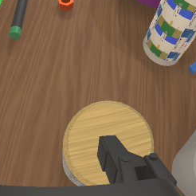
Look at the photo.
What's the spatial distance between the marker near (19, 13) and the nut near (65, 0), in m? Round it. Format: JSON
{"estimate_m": 0.09}
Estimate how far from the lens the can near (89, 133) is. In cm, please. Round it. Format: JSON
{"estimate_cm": 17}
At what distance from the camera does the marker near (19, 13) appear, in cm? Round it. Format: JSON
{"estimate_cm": 32}
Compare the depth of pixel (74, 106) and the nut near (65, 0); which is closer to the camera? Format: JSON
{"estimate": "pixel (74, 106)"}
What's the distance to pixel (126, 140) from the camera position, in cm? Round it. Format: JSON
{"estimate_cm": 17}
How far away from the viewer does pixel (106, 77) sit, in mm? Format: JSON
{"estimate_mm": 315}
